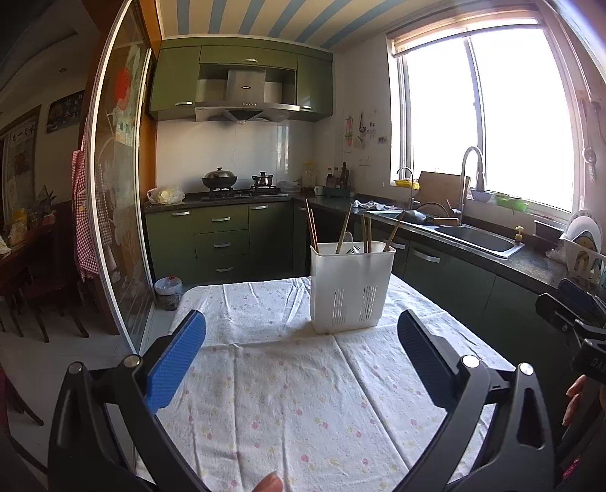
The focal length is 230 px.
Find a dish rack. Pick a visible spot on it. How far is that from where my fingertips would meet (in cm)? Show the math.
Where the fingertips would meet: at (300, 308), depth ≈ 13.1 cm
Dish rack: at (350, 284), depth ≈ 38.3 cm
Forward = object depth - fingertip depth = 38.3 - 13.1 = 25.2 cm
Right of the fingertips ≈ 8.3 cm
Down from the fingertips ≈ 2.6 cm
Distance = √(forward² + right² + down²) = √(25.2² + 8.3² + 2.6²) = 26.7 cm
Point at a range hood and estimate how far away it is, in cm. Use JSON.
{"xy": [245, 94], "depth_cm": 177.0}
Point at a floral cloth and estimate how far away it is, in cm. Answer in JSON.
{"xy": [333, 412], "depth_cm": 24.6}
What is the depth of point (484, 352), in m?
0.31
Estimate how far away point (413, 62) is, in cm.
124.3
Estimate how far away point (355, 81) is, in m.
1.74
